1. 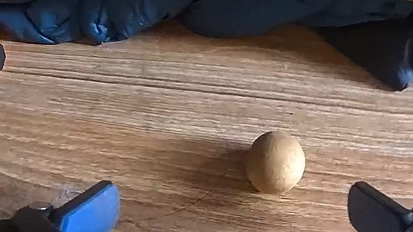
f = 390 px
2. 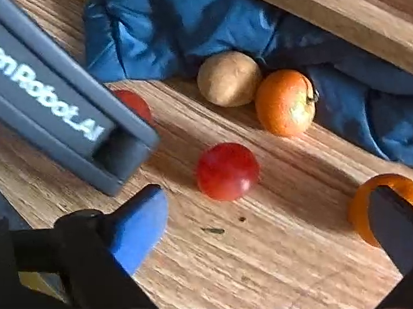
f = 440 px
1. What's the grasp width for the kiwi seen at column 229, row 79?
Approx. 2.8 cm.
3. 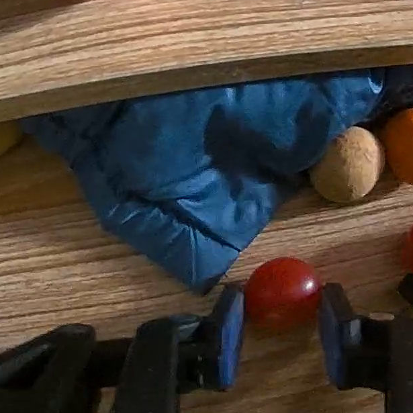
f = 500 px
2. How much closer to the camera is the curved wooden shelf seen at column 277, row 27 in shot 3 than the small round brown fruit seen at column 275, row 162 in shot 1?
2.5 cm.
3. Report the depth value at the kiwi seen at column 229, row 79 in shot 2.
Approx. 19.7 cm.
